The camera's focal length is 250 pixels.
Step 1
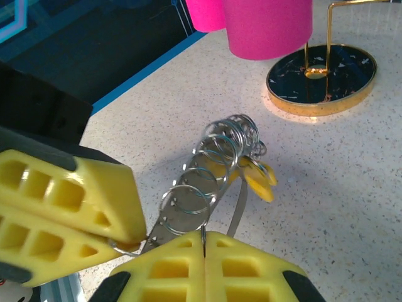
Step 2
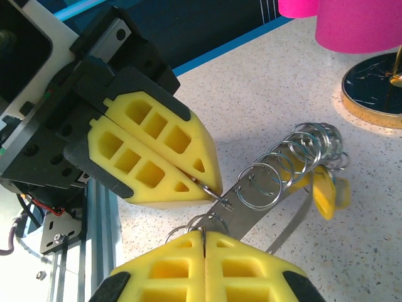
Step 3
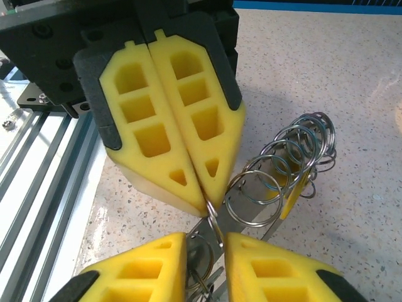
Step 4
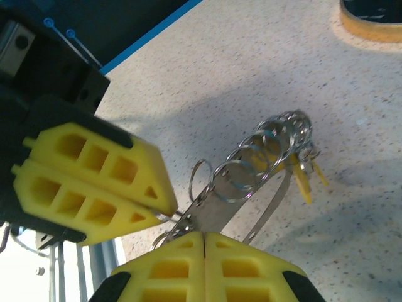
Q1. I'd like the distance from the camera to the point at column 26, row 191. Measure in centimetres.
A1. 9.8 centimeters

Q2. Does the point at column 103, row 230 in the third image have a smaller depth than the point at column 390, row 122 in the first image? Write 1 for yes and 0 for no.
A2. 1

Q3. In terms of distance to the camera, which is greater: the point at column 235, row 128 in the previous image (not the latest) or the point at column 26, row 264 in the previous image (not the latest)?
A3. the point at column 26, row 264 in the previous image (not the latest)

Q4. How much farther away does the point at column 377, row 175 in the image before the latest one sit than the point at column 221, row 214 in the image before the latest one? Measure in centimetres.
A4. 14.6 centimeters

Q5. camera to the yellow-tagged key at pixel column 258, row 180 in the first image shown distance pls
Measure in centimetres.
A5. 14.3 centimeters

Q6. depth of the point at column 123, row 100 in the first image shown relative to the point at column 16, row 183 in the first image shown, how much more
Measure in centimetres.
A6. 48.5 centimeters

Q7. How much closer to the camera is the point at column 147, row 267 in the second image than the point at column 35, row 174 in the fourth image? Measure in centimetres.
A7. 3.0 centimeters

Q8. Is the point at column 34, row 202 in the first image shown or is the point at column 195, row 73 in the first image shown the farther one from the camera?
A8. the point at column 195, row 73 in the first image shown

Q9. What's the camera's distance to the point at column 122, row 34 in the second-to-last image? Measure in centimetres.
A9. 9.3 centimeters

